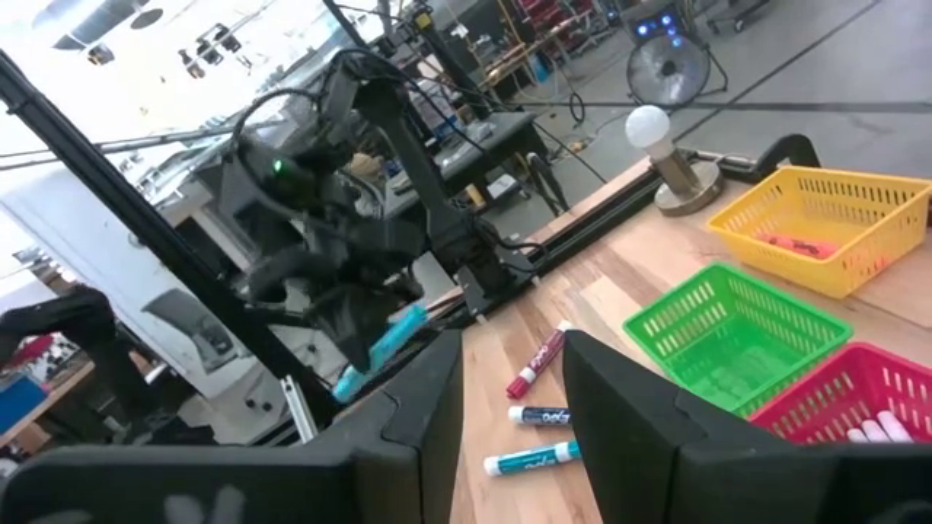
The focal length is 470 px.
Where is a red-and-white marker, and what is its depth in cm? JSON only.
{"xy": [551, 347], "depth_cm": 58.0}
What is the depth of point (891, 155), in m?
1.814
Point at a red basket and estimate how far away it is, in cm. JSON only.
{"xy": [865, 380], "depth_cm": 30.9}
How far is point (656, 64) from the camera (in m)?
3.438
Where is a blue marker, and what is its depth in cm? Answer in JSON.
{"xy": [399, 334], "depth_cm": 44.4}
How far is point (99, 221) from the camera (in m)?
3.572
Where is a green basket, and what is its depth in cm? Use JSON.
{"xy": [736, 336], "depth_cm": 44.1}
